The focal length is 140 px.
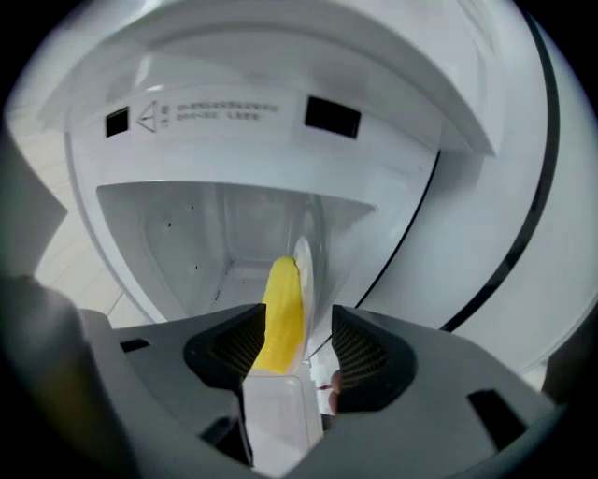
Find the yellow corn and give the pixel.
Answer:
(282,314)

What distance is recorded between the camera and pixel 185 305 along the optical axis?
198mm
